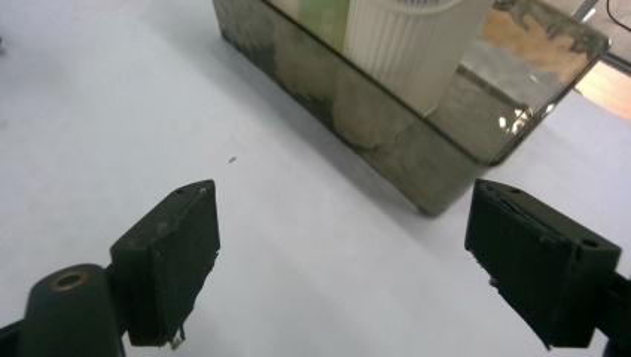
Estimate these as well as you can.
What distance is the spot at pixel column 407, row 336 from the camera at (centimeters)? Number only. 19.2
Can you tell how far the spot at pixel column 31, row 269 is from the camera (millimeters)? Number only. 200
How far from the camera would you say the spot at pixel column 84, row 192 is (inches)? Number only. 8.9
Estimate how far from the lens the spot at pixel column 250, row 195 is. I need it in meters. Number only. 0.231
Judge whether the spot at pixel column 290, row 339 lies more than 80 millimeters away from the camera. yes
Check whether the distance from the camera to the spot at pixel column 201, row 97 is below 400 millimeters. yes
